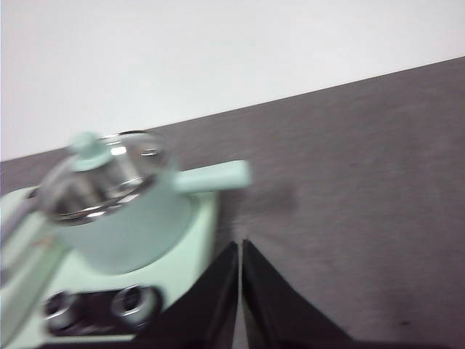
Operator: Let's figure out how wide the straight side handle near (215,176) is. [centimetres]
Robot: 2.8 cm or so.
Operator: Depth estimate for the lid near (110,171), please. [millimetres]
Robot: Maybe 361 mm.
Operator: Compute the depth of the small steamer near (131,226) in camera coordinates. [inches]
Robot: Close to 13.0 in.
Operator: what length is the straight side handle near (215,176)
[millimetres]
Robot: Around 85 mm, longest side.
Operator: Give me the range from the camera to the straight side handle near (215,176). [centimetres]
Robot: Approximately 35.1 cm.
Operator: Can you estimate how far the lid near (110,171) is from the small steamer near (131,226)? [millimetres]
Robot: The distance is about 72 mm.
